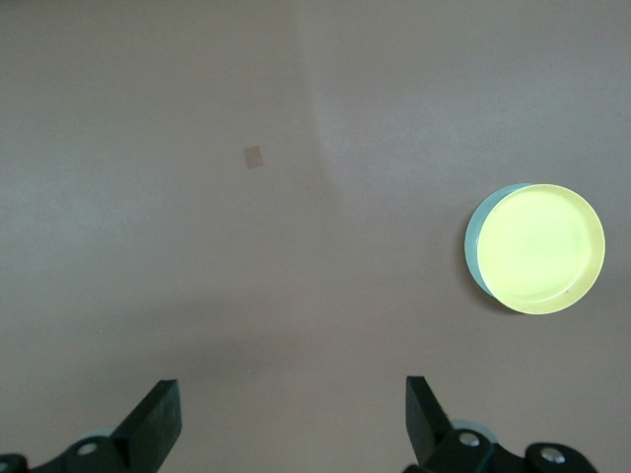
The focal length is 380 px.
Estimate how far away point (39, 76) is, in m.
0.539
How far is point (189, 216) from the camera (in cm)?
55.6
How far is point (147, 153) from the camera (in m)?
0.549
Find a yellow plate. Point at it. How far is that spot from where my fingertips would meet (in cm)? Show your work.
Where the fingertips would meet: at (294, 385), depth ≈ 16.4 cm
Yellow plate: at (542, 236), depth ≈ 55.6 cm
Ahead = object depth − fingertip depth = 55.6 − 16.4 = 39.2 cm
Right of the fingertips ≈ 33.9 cm
Down from the fingertips ≈ -6.8 cm
Straight-line distance = √(ahead² + right² + down²) = √(39.2² + 33.9² + (-6.8)²) = 52.3 cm
